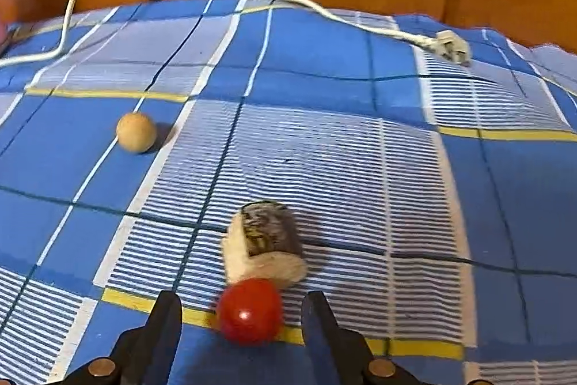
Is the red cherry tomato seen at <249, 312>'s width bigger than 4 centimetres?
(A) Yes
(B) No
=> (B) No
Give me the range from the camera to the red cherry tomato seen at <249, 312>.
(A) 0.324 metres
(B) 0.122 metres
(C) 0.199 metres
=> (B) 0.122 metres
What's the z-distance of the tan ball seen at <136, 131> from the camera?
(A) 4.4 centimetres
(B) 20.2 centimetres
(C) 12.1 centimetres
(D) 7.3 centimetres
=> (B) 20.2 centimetres
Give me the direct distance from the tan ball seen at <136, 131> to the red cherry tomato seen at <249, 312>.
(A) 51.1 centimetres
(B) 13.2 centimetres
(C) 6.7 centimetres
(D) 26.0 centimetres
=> (B) 13.2 centimetres
